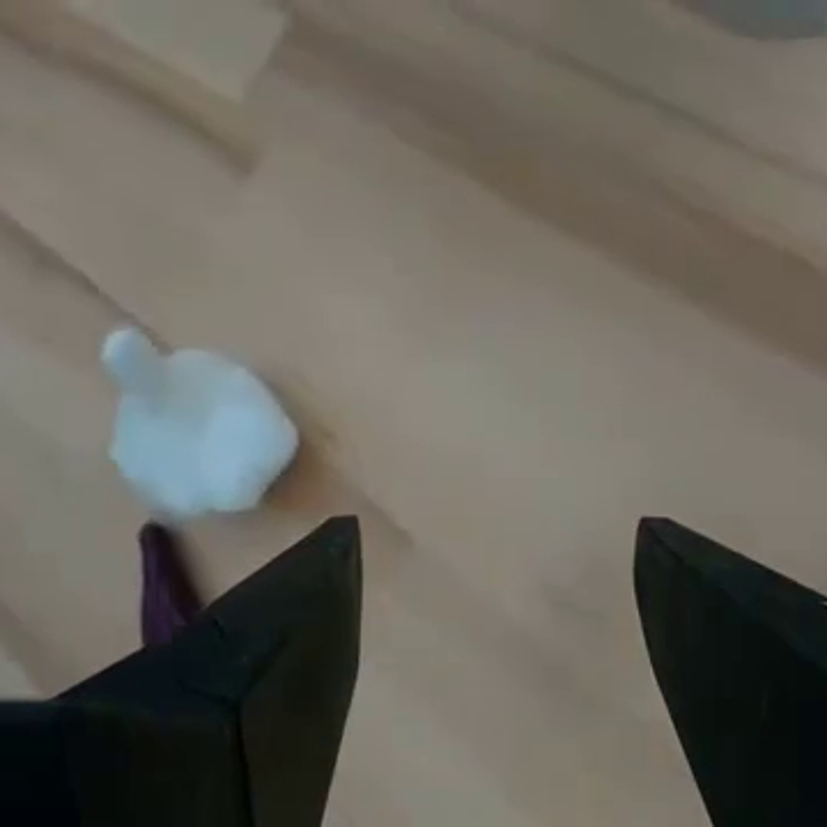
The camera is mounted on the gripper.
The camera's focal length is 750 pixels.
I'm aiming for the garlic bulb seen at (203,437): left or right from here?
left
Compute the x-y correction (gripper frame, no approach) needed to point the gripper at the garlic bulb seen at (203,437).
left: 83 millimetres / down: 32 millimetres
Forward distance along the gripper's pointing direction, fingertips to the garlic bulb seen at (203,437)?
120 millimetres
